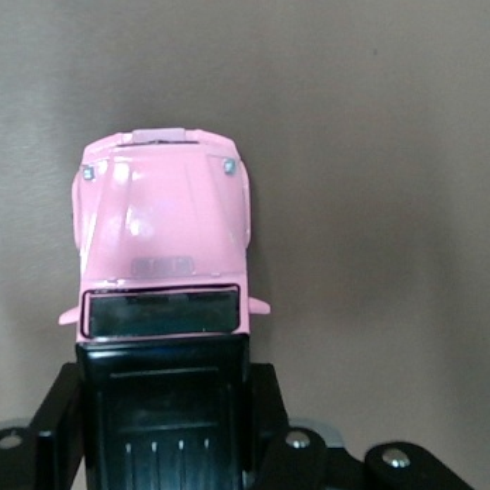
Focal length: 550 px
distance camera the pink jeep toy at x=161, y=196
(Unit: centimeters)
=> 14.9 centimeters
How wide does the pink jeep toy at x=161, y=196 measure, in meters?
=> 0.050 meters
